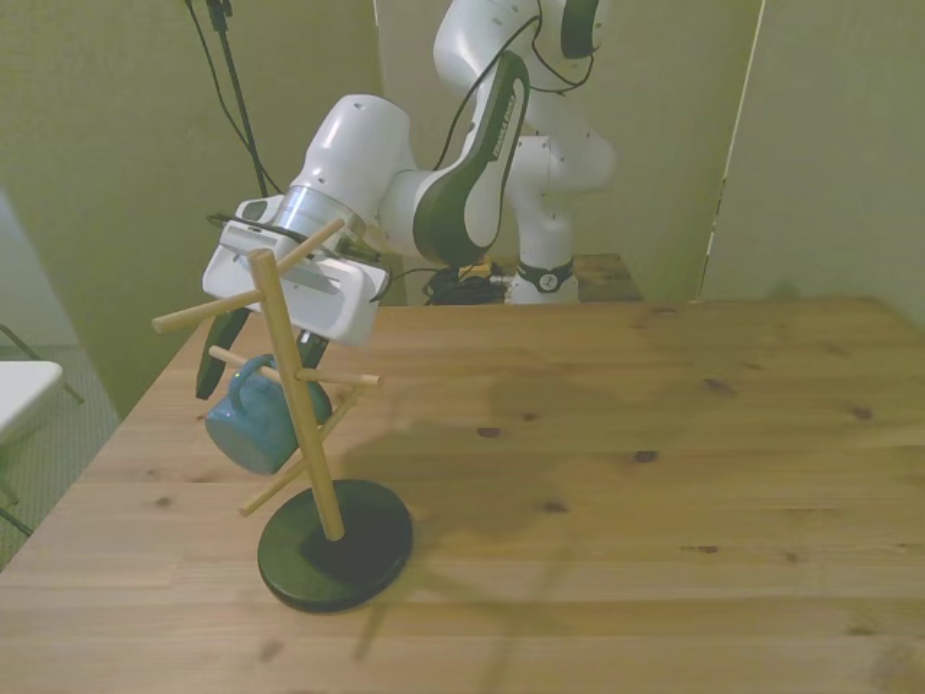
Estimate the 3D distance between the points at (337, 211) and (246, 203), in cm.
10.8
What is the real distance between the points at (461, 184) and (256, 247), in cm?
22.1
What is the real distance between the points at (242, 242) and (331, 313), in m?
0.148
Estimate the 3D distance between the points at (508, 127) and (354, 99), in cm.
18.4
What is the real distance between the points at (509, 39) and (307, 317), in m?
0.423
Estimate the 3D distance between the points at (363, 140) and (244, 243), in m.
0.162
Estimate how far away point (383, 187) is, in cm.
58.5
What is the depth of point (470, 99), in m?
0.649
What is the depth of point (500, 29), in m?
0.665
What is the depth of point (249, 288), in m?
0.564
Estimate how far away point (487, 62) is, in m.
0.640
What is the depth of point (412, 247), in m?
0.618
